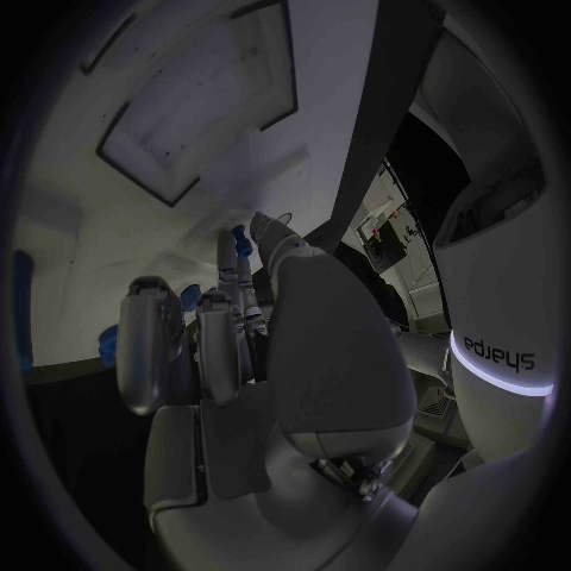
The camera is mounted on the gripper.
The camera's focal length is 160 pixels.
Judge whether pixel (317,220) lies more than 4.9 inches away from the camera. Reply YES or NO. YES
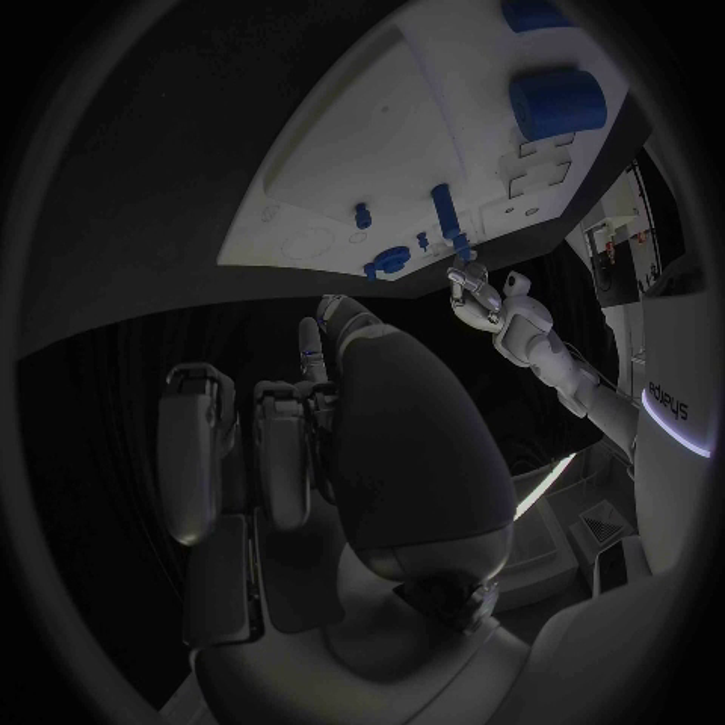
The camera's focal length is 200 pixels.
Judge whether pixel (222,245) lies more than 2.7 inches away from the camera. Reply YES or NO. YES
